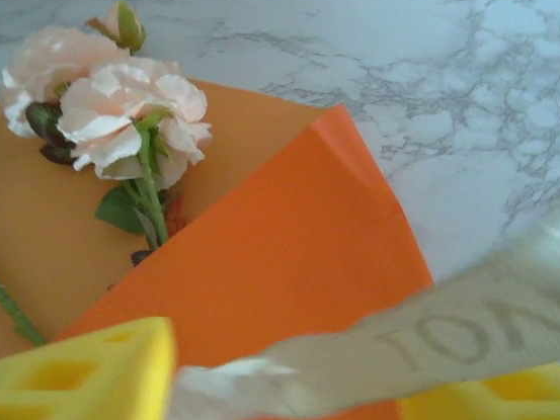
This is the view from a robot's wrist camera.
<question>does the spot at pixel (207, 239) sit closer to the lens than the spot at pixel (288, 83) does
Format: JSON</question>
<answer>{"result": true}</answer>
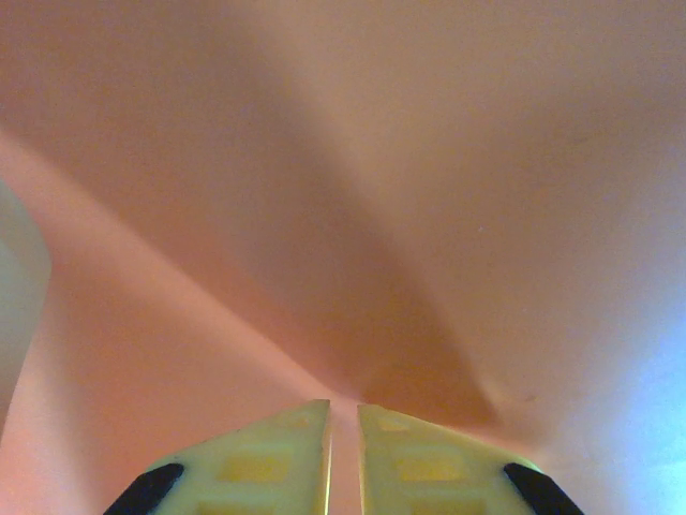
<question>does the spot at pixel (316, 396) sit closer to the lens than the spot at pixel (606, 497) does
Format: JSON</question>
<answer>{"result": false}</answer>
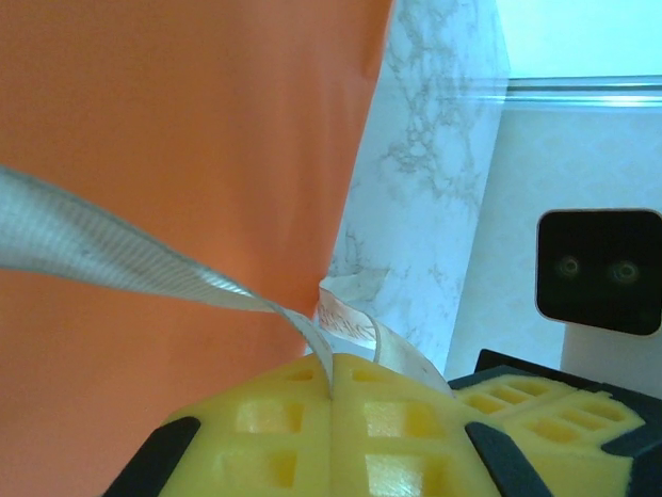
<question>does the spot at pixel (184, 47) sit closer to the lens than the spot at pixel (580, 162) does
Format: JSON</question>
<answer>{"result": true}</answer>
